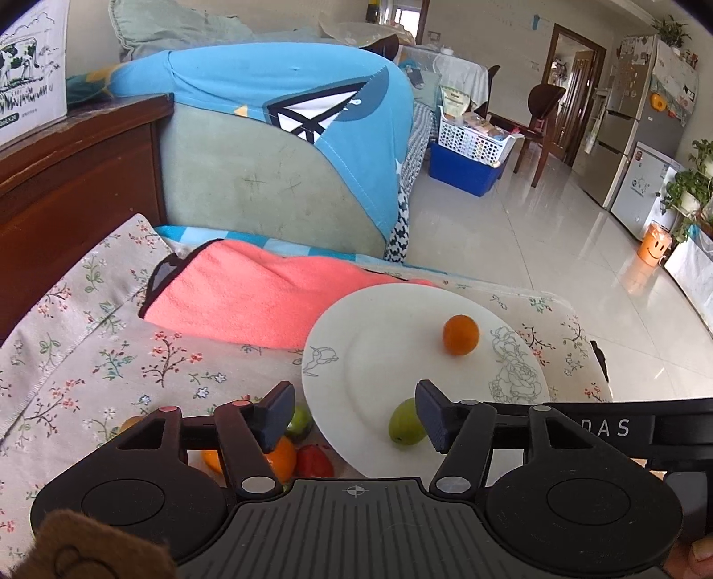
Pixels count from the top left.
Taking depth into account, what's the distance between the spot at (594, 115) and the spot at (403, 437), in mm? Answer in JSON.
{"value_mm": 4325}
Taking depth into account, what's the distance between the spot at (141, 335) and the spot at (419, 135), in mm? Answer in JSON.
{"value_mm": 1064}
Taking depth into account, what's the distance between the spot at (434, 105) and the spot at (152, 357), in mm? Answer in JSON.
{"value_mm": 1830}
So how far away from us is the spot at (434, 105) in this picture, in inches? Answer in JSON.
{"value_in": 60.6}
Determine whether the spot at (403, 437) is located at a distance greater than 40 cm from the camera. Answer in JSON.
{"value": false}
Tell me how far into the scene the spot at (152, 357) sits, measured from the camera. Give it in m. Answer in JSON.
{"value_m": 0.234}
